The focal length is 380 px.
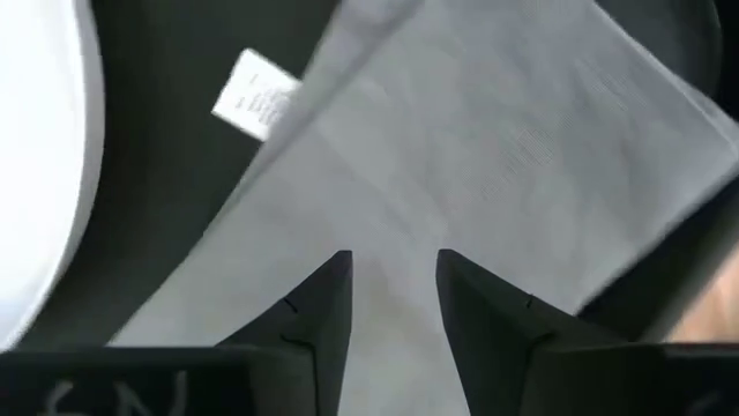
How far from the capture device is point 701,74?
0.130m

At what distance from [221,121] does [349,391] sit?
0.119 m

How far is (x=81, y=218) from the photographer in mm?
136

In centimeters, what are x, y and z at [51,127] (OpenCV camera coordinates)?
(-11.7, -2.9, 13.7)

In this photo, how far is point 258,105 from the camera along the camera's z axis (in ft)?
0.464

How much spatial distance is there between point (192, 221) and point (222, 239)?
0.015m

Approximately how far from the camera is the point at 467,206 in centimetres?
14.1

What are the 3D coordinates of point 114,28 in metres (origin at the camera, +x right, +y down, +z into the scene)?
(-0.095, -0.067, 0.140)

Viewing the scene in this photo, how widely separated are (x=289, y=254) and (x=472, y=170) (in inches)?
3.04

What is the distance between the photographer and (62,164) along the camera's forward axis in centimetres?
13.8

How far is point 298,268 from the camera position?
0.148 meters

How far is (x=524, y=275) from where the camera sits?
0.471ft

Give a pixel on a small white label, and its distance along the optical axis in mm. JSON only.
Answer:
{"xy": [256, 96], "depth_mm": 141}

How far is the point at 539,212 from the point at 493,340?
0.085m

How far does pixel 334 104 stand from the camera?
13.8 centimetres
